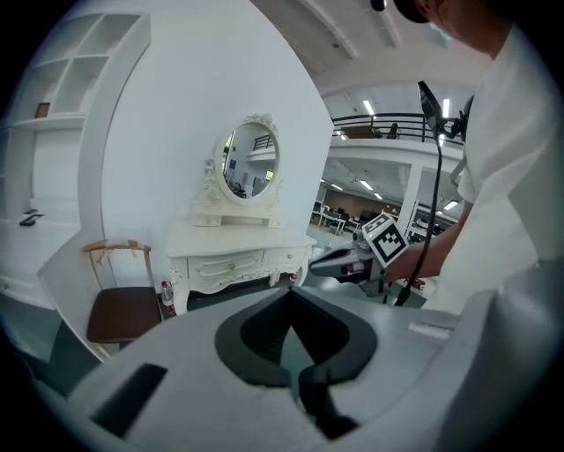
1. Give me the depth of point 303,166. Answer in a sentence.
It's about 140.3 cm away.
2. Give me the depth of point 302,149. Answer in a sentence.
It's about 132.1 cm away.
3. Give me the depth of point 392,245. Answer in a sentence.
It's about 19.0 cm away.
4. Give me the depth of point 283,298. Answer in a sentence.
It's about 9.3 cm away.
